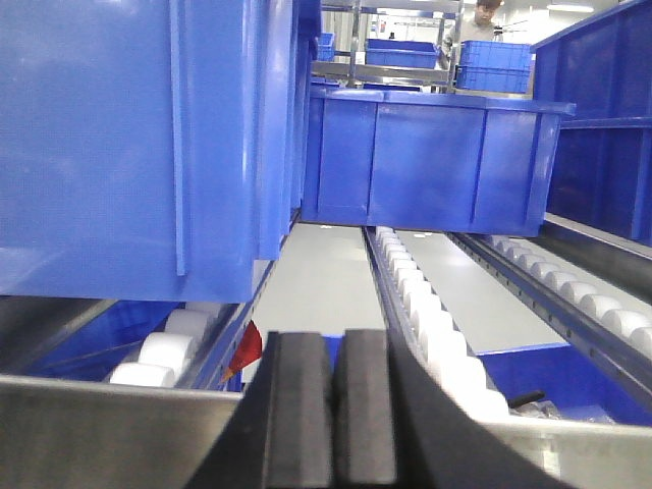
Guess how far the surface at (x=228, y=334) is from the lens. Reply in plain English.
The estimated depth of the surface at (x=228, y=334) from the camera is 13.0 in.
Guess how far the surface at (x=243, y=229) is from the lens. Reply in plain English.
The estimated depth of the surface at (x=243, y=229) from the camera is 9.9 in.
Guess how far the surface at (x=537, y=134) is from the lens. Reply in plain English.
The estimated depth of the surface at (x=537, y=134) from the camera is 25.2 in.
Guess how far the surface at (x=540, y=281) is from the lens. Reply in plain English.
The estimated depth of the surface at (x=540, y=281) from the camera is 20.3 in.
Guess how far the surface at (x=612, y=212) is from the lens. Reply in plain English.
The estimated depth of the surface at (x=612, y=212) from the camera is 26.2 in.
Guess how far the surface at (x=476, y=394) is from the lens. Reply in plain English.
The estimated depth of the surface at (x=476, y=394) from the camera is 10.5 in.
